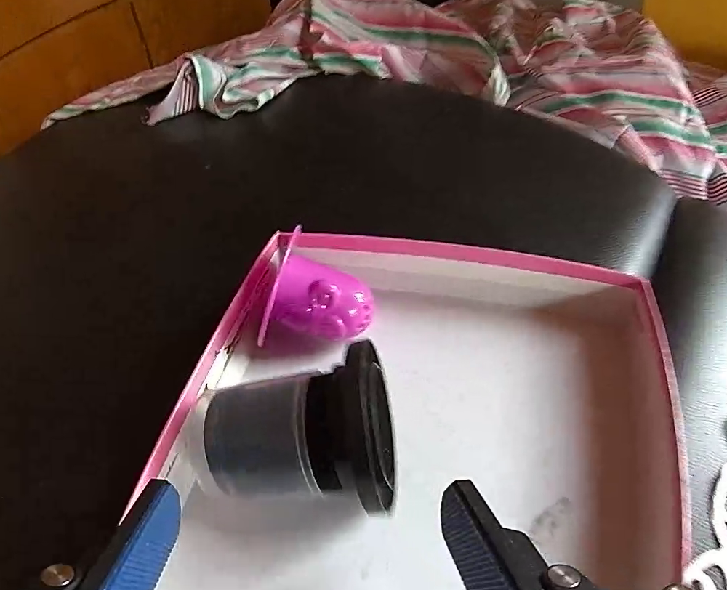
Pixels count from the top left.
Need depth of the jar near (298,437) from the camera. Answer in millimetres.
126 mm
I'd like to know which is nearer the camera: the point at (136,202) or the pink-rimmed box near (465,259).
the pink-rimmed box near (465,259)
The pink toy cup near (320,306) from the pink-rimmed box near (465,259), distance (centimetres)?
7.2 cm
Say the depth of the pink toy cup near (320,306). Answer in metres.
0.188 m
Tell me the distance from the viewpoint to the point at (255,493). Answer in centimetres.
13.7 cm
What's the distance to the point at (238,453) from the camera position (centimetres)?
13.2 cm
